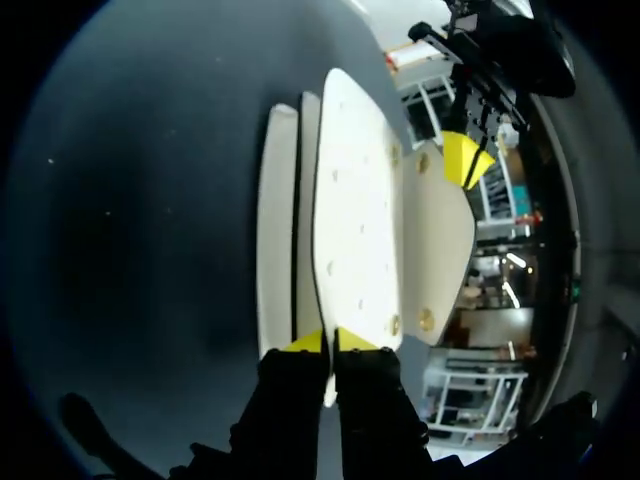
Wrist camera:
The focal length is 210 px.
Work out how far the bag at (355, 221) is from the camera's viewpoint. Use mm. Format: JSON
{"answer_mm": 125}

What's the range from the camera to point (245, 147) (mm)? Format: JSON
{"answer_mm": 118}

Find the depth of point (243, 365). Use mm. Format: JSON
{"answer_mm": 105}

